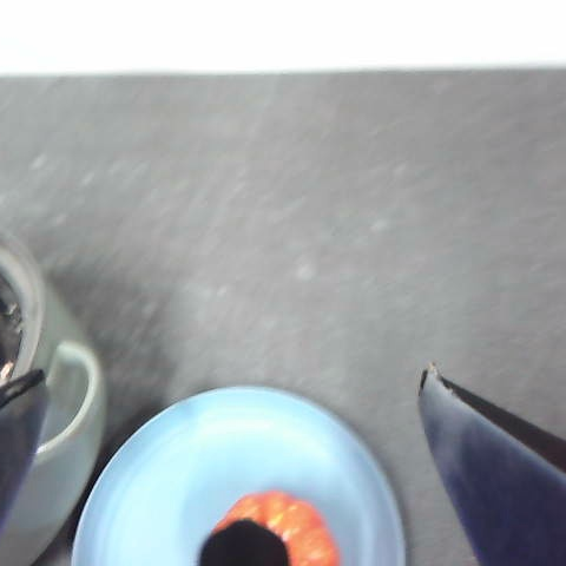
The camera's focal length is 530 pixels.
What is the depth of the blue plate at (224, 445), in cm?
34.3
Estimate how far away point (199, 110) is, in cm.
66.2
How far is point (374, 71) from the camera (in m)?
0.661
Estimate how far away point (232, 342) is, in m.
0.439
